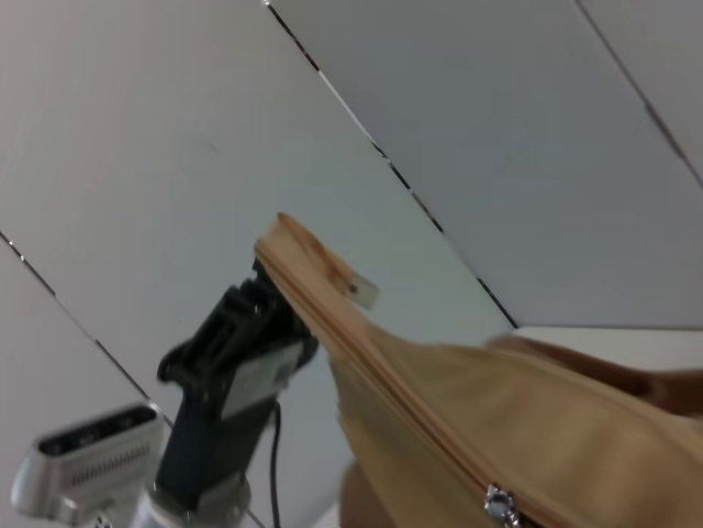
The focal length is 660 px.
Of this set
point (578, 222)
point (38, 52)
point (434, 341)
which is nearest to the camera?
point (578, 222)

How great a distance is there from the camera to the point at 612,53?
0.505m

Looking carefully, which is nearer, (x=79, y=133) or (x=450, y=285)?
(x=79, y=133)

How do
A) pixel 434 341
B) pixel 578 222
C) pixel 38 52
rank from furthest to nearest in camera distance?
pixel 434 341 > pixel 38 52 > pixel 578 222

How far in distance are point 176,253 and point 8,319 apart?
0.187 m

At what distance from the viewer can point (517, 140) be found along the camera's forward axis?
2.132ft

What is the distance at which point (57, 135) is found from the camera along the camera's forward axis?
0.743 m

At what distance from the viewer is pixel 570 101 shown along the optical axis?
568mm

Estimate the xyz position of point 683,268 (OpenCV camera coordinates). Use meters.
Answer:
(0.282, 0.003, 0.584)

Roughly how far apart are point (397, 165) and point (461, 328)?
0.229 meters

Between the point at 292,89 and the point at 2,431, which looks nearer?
the point at 2,431

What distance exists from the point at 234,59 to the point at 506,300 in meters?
0.451

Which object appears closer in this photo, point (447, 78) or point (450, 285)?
point (447, 78)

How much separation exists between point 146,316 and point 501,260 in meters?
0.422

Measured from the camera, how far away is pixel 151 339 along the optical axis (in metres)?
0.765

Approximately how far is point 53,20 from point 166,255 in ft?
0.943

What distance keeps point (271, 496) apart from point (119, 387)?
0.216 meters

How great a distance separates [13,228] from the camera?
2.386ft

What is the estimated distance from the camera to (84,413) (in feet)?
2.433

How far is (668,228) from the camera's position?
57.0 centimetres

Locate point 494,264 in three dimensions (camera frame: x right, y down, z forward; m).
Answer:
(0.168, -0.001, 0.824)

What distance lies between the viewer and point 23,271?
2.388ft

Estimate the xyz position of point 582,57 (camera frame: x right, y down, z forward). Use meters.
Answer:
(0.177, -0.165, 0.532)
